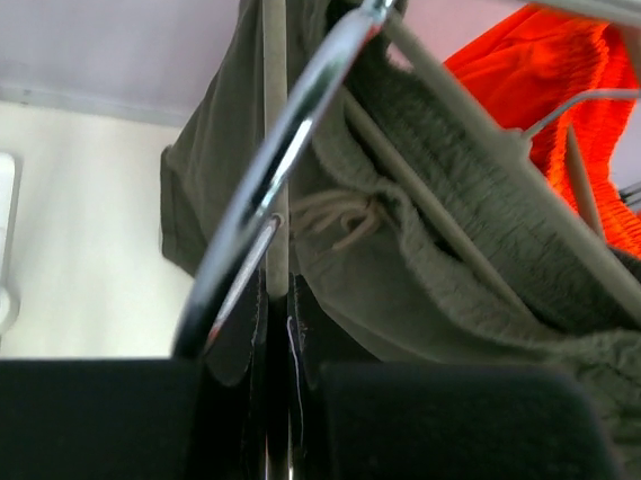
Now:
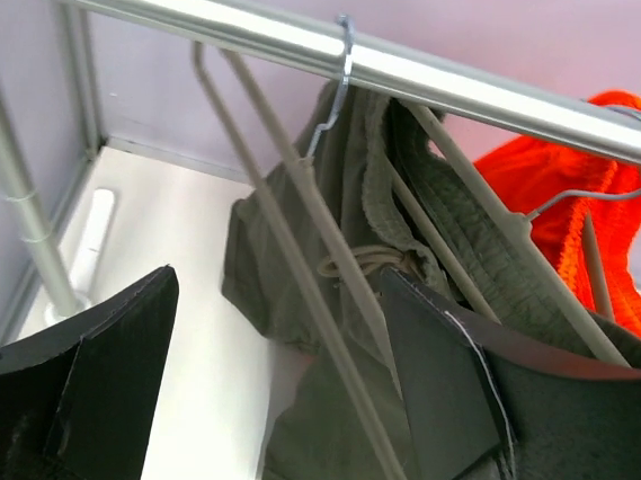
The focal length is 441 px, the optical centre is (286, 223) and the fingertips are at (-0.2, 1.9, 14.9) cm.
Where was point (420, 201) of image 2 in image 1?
[380, 126]
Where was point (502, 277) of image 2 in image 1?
[485, 209]
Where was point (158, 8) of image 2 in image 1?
out of view
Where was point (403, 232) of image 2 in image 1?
[365, 169]
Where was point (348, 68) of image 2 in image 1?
out of view
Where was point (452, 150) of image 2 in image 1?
[419, 54]
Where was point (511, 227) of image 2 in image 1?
[505, 147]
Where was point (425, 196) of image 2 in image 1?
[385, 119]
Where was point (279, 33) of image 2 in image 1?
out of view
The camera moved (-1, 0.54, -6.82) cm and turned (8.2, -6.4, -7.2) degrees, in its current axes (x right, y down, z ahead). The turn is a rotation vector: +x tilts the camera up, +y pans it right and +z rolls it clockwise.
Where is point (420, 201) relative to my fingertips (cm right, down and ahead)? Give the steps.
In image 1: (380, 126)
Lens distortion: small
With the camera's turn undone = (380, 126) rotated by (-8.2, 6.4, 7.2) degrees = (438, 204)
Disparity in x = 438 - 420 = 18 px
Pixels from centre = 438 - 286 = 152 px
Depth = (focal length * move right - pixels from centre * move ahead) / disparity = (441 * (-1) - 152 * (-6.82)) / 18 = (-441 - (-1036.64)) / 18 = 595.64 / 18 = 33.1 cm
Right of the camera = (x - centre x) * depth / focal length = (420 - 286) * 33.1 / 441 = 10.1 cm
Down from the camera = (y - centre y) * depth / focal length = (201 - 223) * 33.1 / 441 = -1.7 cm
Offset = (right, down, depth) - fingertips = (10.1, -1.7, 33.1) - (-0.2, 1.9, 14.9) = (10.3, -3.6, 18.2) cm
Would closing now pinch that exact spot? no
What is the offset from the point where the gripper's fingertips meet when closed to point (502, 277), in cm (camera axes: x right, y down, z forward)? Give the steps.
In image 1: (485, 209)
Lens distortion: small
With the camera's turn undone = (485, 209) rotated by (-8.2, 6.4, 7.2) degrees = (546, 303)
Disparity in x = 546 - 502 = 44 px
Pixels from centre = 546 - 286 = 260 px
Depth = (focal length * move right - pixels from centre * move ahead) / disparity = (441 * (-1) - 260 * (-6.82)) / 44 = (-441 - (-1773.2)) / 44 = 1332.2 / 44 = 30.3 cm
Right of the camera: about 15.0 cm
Down from the camera: about 3.7 cm
Offset = (right, down, depth) - fingertips = (15.0, 3.7, 30.3) - (-0.2, 1.9, 14.9) = (15.2, 1.8, 15.4) cm
Would closing now pinch that exact spot? no
